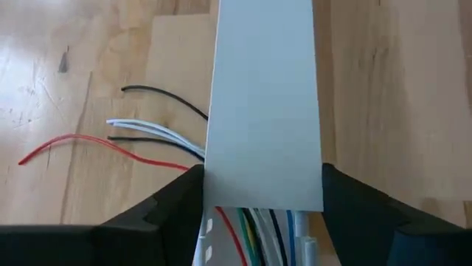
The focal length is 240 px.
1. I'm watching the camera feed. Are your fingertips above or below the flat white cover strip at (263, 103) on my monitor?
below
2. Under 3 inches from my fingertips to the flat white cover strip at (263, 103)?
yes
